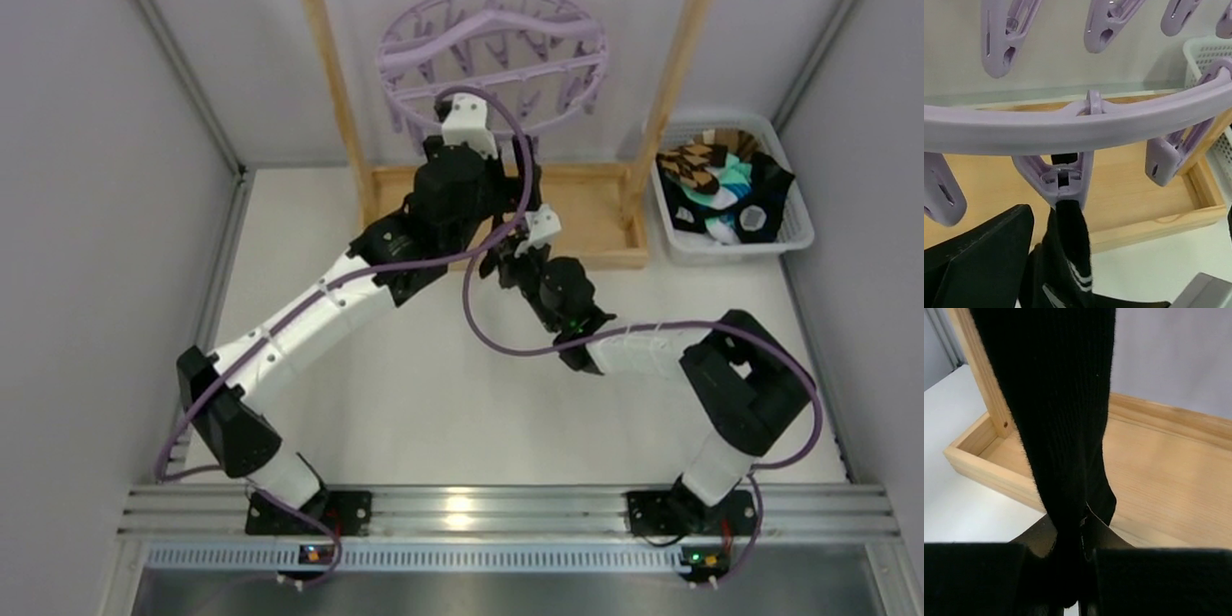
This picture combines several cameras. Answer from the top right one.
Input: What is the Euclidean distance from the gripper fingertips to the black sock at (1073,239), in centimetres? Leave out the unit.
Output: 2.7
